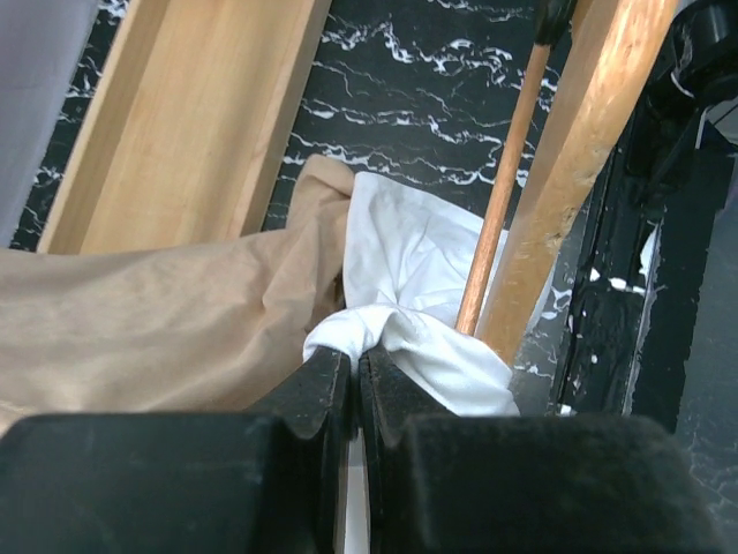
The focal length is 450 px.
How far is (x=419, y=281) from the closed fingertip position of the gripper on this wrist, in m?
0.367

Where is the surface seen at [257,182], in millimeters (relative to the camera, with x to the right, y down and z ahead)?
(-118, -111, 519)

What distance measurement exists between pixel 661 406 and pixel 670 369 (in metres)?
0.041

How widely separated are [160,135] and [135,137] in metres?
0.035

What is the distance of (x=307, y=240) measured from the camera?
443 mm

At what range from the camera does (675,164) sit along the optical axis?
511 mm

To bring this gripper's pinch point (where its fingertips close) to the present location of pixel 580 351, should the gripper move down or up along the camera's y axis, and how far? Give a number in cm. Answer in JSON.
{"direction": "down", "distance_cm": 6.1}

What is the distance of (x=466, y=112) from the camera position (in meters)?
0.556

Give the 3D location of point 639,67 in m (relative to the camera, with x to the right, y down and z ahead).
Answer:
(0.056, -0.043, 0.090)

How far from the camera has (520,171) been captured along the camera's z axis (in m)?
0.537

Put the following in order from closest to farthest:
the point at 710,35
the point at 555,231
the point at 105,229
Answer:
the point at 555,231 → the point at 710,35 → the point at 105,229

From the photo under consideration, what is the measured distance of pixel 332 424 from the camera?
0.075 m

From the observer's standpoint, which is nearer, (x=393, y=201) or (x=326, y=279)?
(x=326, y=279)

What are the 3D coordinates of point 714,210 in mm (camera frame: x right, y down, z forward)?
(403, -79, 508)

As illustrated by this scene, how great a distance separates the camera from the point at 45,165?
1.972 ft

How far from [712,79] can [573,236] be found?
191 mm

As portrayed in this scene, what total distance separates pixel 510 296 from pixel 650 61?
2.79 inches

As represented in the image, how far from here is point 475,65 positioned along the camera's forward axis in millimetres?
564

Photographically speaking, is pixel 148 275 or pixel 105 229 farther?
pixel 105 229

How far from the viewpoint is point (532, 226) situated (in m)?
0.126

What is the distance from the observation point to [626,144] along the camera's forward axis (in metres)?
0.531

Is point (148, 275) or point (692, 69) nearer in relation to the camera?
point (148, 275)

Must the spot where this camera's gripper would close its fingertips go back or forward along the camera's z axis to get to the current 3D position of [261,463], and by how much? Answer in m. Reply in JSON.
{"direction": "back", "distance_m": 0.114}

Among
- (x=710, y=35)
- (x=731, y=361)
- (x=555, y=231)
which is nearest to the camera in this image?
(x=555, y=231)

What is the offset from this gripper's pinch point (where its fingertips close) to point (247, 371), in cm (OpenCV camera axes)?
(-5.7, 2.8, 8.5)

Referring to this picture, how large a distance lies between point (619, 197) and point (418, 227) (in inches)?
9.52

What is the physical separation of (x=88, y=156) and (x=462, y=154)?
0.463 metres
